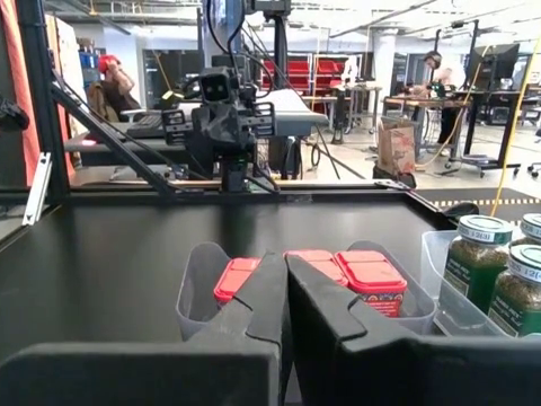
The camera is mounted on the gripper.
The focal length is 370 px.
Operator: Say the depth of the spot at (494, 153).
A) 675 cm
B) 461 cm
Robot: B
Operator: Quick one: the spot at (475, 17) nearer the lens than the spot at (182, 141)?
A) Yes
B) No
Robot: B
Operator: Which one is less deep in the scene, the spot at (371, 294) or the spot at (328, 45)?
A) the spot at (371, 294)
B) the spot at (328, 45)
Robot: A
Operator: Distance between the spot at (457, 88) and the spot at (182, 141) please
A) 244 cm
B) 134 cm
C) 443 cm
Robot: C
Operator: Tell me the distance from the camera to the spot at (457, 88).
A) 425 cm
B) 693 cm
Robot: A
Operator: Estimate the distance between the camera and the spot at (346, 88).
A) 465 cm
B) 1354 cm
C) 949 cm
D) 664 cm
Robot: A
